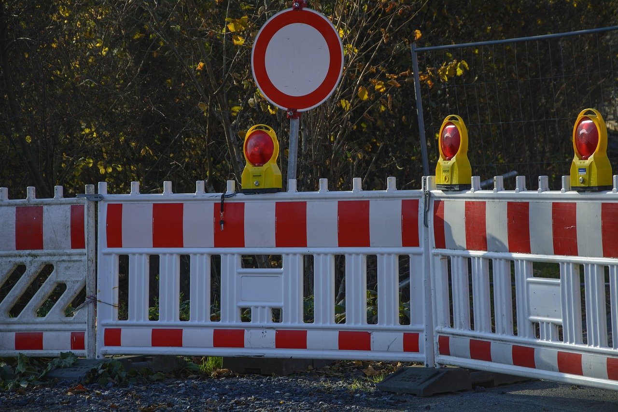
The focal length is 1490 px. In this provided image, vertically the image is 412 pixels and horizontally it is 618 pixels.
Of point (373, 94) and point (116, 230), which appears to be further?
point (373, 94)

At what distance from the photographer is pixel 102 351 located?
1102 cm

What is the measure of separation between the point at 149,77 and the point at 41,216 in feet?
28.8

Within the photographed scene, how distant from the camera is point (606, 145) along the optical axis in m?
8.70

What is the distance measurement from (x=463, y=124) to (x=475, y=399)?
1962mm

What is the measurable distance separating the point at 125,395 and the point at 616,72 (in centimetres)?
589

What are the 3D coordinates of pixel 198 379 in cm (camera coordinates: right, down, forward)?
(-80, 125, 1079)

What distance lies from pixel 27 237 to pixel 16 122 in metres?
6.97

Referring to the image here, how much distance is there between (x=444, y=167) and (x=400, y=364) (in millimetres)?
1921

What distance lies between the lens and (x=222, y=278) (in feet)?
35.4

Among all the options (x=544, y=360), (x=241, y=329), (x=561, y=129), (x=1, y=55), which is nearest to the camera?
(x=544, y=360)

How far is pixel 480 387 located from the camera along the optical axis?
10.1 metres

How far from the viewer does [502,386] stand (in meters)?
10.3

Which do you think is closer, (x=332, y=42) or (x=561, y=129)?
(x=332, y=42)

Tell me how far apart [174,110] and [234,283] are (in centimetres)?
907

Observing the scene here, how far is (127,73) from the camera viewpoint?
1952 centimetres

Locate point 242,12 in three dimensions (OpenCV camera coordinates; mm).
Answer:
(-815, -2353, 18203)

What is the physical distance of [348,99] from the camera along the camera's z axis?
1780 centimetres

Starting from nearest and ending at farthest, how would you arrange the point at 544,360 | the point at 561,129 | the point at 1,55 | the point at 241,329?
the point at 544,360, the point at 241,329, the point at 561,129, the point at 1,55

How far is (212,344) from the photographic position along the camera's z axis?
10734 millimetres

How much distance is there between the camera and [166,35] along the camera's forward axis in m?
16.5

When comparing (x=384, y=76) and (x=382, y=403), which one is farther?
(x=384, y=76)

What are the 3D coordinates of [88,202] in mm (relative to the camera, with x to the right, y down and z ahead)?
(-1651, -29, 11164)
